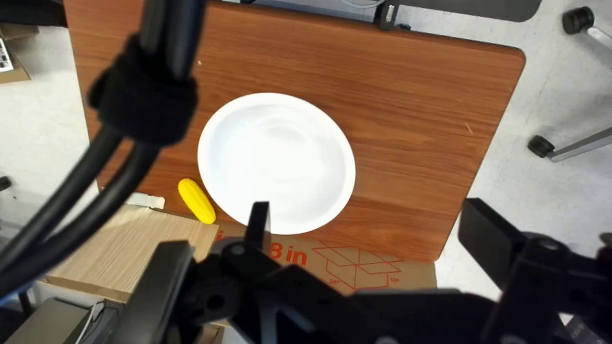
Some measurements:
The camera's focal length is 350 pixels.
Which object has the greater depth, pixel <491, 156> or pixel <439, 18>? pixel <491, 156>
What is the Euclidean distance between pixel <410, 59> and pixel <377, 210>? 230 mm
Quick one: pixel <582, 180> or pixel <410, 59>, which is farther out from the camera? pixel <582, 180>
